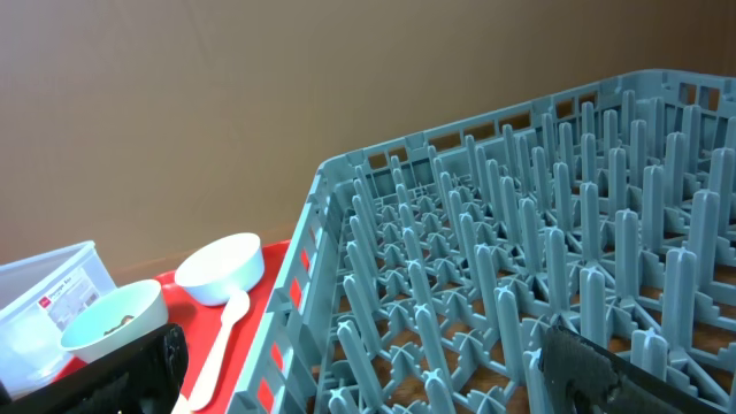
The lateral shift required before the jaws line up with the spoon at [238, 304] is 15.6cm to the left.
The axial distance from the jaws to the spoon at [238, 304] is 29.3cm.
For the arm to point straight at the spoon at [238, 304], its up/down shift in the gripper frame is 22.8cm down.
